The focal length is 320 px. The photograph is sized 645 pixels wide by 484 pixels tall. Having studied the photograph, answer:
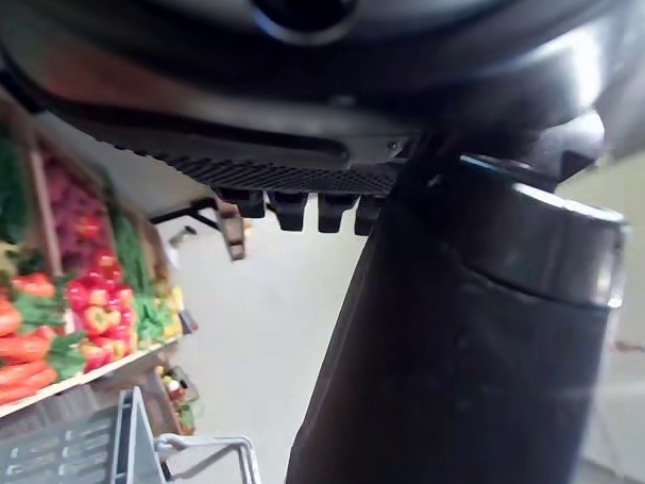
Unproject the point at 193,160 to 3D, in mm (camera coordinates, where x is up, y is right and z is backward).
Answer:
(17, -27, -69)

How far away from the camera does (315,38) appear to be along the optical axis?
0.046 metres

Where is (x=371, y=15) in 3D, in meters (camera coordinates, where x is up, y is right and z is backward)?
(0.029, 0.006, -0.043)

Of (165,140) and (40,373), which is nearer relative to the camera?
(165,140)

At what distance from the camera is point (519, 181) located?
0.049 metres

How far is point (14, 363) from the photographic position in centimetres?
51.0

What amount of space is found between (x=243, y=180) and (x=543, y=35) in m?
0.067

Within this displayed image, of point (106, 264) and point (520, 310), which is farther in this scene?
point (106, 264)

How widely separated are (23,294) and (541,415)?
30.87 inches

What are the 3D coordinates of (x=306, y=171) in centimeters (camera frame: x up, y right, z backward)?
(1.7, -0.4, -8.1)

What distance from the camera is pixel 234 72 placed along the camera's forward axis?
0.050 m

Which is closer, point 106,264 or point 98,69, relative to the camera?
point 98,69

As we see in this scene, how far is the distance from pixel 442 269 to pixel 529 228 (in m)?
0.013

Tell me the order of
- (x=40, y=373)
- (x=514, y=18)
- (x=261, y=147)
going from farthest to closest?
(x=40, y=373) > (x=261, y=147) > (x=514, y=18)

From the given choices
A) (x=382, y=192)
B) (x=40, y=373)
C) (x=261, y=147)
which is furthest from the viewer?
(x=40, y=373)

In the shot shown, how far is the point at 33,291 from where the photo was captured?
607 millimetres

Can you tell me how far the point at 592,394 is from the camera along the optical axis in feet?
0.138

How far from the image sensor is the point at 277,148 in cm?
6.3

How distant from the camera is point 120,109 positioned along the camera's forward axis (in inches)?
2.15

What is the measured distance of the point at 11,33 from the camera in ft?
0.150

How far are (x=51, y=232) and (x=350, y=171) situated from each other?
90.9 centimetres

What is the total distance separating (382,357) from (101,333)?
40.27 inches

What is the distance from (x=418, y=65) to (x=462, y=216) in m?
0.023
